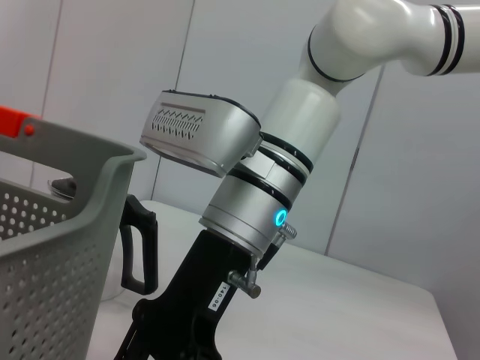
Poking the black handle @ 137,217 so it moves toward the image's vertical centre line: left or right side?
left
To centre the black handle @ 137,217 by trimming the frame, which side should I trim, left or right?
right
